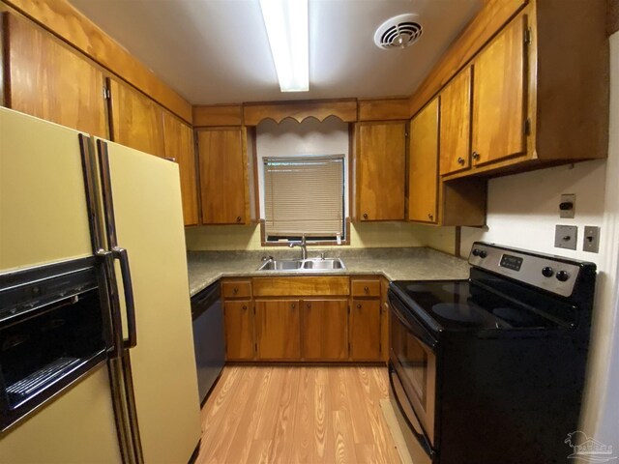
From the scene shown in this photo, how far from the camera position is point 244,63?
1.64 meters

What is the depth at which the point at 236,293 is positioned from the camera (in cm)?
213

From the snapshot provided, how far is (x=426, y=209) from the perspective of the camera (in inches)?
75.2

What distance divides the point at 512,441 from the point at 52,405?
159 centimetres

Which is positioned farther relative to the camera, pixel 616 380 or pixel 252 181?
pixel 252 181

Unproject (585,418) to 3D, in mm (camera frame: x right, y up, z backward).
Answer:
(1127, -760, -1000)

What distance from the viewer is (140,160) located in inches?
39.9

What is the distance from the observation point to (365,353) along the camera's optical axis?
2117mm

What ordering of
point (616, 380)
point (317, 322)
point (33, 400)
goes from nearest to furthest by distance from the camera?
point (33, 400)
point (616, 380)
point (317, 322)

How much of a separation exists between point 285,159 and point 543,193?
6.81ft

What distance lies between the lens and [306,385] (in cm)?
195

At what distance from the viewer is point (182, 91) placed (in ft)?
6.59

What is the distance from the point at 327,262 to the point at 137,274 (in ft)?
5.94

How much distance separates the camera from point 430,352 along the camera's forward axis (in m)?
1.02

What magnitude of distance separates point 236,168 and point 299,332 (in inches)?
63.1

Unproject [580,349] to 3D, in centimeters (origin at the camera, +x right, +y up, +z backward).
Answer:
(107, -46, -97)

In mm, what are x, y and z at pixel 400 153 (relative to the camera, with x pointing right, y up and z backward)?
(835, 720, -2238)

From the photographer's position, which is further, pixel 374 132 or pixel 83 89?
pixel 374 132

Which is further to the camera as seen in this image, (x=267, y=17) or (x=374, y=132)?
(x=374, y=132)

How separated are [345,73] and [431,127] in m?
0.74

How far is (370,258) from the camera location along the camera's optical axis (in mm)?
2576

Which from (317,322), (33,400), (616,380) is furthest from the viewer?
(317,322)

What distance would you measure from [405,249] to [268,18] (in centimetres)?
219
